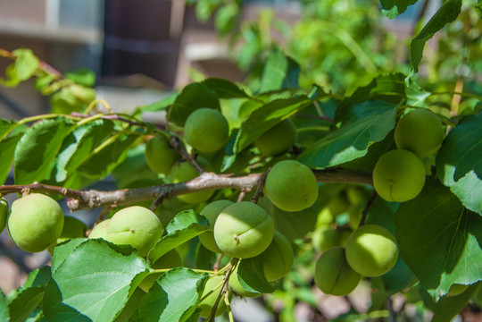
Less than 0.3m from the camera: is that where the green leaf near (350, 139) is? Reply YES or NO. NO.
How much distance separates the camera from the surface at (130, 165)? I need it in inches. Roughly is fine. About 25in.
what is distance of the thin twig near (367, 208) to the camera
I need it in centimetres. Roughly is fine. About 49cm.
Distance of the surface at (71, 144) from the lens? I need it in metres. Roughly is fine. About 0.51m.
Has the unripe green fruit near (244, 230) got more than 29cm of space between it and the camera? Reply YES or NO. YES.
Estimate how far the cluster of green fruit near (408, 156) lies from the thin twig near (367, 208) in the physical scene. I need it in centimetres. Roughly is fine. About 6cm.
